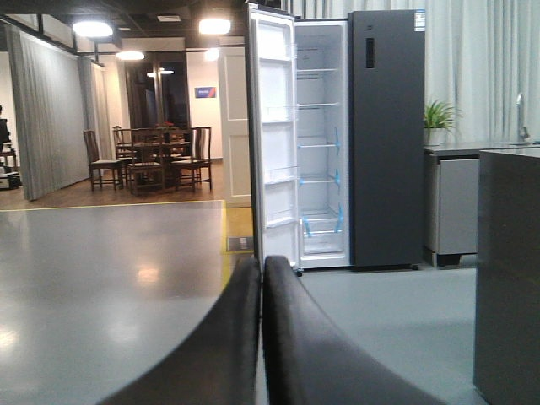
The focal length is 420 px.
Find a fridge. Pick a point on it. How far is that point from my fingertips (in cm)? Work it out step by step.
Where the fingertips would meet: at (260, 287), depth ≈ 12.0 cm
Fridge: at (336, 169), depth ≈ 299.0 cm
Ahead = object depth - fingertip depth = 299.0 - 12.0 = 287.0 cm
Right of the fingertips ≈ 54.7 cm
Down from the fingertips ≈ -12.8 cm
Straight-line distance = sqrt(ahead^2 + right^2 + down^2) = sqrt(287.0^2 + 54.7^2 + (-12.8)^2) = 292.4 cm
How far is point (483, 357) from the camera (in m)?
1.523
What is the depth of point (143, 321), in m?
2.248
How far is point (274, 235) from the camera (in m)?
2.617
